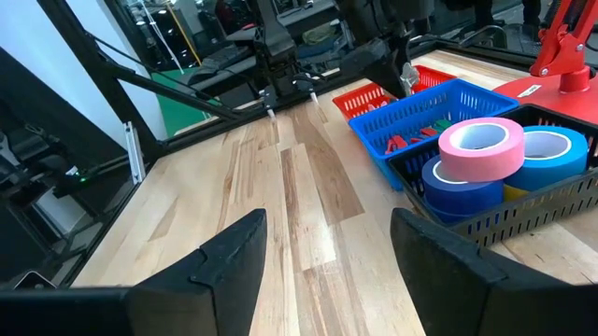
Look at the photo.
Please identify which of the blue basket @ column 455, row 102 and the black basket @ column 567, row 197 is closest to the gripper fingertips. black basket
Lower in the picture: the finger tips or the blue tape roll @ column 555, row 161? the finger tips
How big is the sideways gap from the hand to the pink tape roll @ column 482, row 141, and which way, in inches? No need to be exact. right by 5
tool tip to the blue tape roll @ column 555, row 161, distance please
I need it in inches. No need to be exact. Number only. 9
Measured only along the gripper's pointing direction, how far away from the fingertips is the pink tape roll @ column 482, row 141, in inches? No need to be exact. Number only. 6
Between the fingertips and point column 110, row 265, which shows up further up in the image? the fingertips
